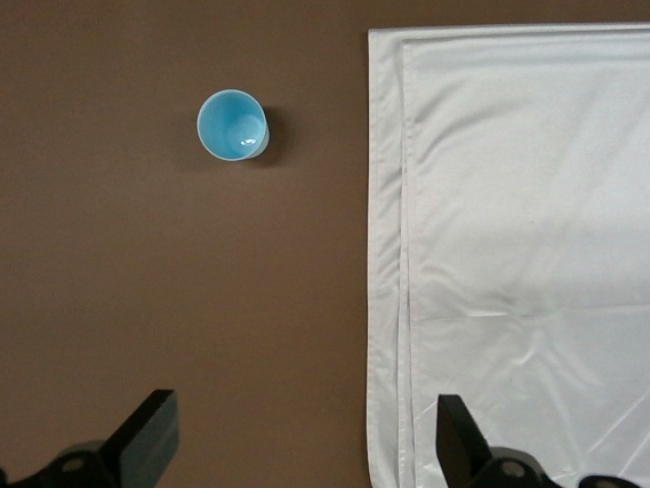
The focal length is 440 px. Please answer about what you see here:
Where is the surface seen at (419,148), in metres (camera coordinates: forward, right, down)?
(0.560, 0.121, -0.122)

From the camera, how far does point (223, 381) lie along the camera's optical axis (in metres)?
0.605

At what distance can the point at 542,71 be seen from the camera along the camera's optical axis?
21.42 inches

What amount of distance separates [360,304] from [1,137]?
0.517 meters

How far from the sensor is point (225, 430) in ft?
2.007

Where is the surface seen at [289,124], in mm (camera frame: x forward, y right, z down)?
(568, -45, -153)

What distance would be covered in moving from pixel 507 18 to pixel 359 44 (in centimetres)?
18.6

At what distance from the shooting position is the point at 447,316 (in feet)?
1.905

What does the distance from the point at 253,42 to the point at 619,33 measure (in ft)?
1.495

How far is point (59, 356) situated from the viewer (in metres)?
0.611

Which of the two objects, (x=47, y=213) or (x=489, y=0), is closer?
(x=489, y=0)

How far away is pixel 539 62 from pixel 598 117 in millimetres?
102

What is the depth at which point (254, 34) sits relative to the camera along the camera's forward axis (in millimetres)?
559

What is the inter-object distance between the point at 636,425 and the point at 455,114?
1.594ft

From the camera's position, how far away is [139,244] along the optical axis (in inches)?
23.27

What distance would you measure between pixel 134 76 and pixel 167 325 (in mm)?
327

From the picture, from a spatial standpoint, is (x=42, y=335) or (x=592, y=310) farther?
(x=42, y=335)

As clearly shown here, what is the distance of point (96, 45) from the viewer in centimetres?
56.9

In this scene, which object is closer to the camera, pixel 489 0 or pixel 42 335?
pixel 489 0

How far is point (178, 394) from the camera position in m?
0.609

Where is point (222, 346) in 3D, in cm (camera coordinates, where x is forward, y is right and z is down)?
(60.0, -13.9, 13.9)
